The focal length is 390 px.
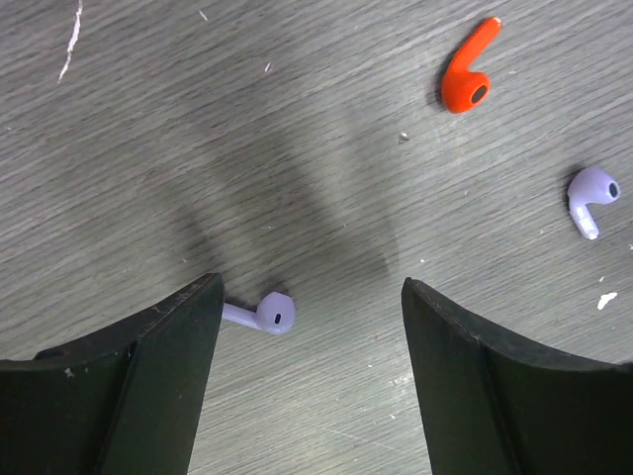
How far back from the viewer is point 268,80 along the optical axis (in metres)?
0.130

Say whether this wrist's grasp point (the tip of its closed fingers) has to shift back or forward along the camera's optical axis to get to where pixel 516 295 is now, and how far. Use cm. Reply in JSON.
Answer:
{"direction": "forward", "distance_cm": 2.5}

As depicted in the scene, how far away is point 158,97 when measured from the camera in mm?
128

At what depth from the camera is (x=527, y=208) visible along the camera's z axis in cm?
15.9

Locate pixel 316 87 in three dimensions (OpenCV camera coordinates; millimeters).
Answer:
(0, -52, 133)

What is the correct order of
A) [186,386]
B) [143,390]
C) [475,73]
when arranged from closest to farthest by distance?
[143,390]
[186,386]
[475,73]

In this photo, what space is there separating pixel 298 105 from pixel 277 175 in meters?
0.026

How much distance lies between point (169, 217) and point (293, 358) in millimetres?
81

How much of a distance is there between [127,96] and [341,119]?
72 mm

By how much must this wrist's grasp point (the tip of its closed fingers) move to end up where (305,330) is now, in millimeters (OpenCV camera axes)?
(-3, 22, 19)

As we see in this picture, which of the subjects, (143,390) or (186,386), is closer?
(143,390)

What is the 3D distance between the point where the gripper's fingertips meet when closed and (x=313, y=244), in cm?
1.5

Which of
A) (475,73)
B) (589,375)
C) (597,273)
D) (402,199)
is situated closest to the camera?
(589,375)

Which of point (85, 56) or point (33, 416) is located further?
point (85, 56)

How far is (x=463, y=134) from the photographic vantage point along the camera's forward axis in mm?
145

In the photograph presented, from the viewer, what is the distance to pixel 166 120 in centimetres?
13.1

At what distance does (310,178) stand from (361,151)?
0.021 m

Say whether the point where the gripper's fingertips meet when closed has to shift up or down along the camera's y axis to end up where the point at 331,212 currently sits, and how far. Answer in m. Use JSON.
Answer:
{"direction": "up", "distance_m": 0.027}

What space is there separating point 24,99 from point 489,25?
0.154 m

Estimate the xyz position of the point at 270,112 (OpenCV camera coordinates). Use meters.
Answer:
(-0.016, -0.044, 0.134)

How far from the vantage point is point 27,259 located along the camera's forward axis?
14.3 centimetres

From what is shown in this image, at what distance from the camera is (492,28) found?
127 mm

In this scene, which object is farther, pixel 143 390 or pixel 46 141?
pixel 46 141

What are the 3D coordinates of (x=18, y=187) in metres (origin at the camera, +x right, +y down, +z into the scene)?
(-0.104, -0.018, 0.133)

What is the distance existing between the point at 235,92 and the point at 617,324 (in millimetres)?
206

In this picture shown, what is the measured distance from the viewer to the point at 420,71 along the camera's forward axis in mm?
135

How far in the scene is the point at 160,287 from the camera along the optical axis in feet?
0.503
